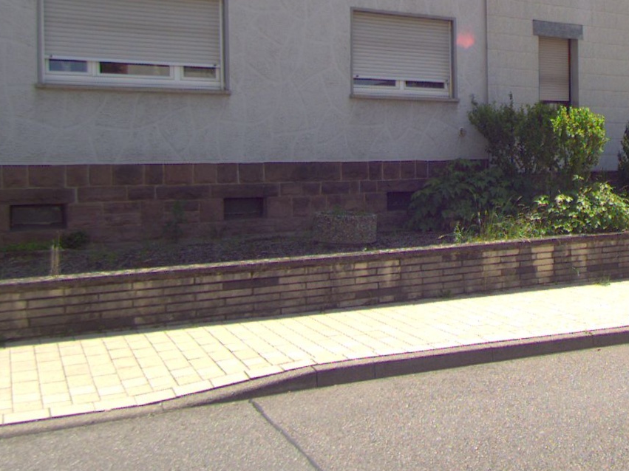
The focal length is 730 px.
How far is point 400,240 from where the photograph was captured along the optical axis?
8.68m

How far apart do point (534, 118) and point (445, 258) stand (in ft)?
11.1

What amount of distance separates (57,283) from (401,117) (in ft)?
20.1

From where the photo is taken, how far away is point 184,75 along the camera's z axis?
998cm

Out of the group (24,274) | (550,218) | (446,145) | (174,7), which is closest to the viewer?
(24,274)

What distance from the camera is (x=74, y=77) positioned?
9.50m

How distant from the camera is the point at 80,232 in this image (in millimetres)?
9493

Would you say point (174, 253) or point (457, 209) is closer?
point (174, 253)

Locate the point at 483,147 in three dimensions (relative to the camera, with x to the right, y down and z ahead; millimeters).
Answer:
(2754, -1374, 11578)

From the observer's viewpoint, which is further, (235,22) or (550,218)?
(235,22)

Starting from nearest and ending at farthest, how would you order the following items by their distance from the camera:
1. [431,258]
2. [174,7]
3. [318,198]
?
[431,258]
[174,7]
[318,198]

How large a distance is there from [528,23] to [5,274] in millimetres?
8732

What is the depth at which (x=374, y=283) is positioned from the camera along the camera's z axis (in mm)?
7465

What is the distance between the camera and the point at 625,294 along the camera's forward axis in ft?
24.1

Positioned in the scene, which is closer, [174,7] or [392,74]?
[174,7]

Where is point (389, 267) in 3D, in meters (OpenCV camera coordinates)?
(0.78, 0.32, 7.49)

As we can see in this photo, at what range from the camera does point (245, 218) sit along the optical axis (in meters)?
10.3

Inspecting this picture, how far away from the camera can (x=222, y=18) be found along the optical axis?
9.98 metres

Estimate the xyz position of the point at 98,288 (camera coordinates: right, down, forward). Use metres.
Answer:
(-1.75, 0.40, 6.53)

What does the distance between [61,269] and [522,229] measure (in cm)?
511

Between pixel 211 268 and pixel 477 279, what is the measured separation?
2.90 metres

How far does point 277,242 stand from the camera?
28.6ft

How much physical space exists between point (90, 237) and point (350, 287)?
150 inches
